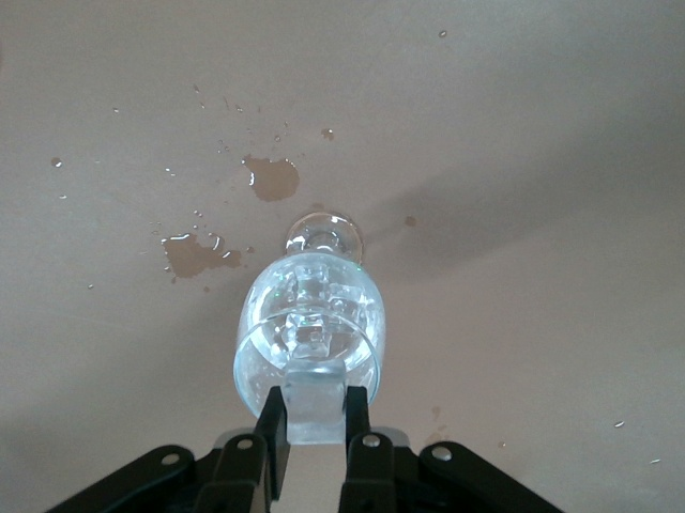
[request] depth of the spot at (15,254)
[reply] Depth: 14.4 in.
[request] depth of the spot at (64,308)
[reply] Depth: 15.0 in.
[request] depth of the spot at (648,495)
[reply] Depth: 17.5 in.
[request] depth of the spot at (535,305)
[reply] Depth: 14.9 in.
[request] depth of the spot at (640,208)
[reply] Depth: 13.9 in.
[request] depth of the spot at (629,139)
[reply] Depth: 13.2 in.
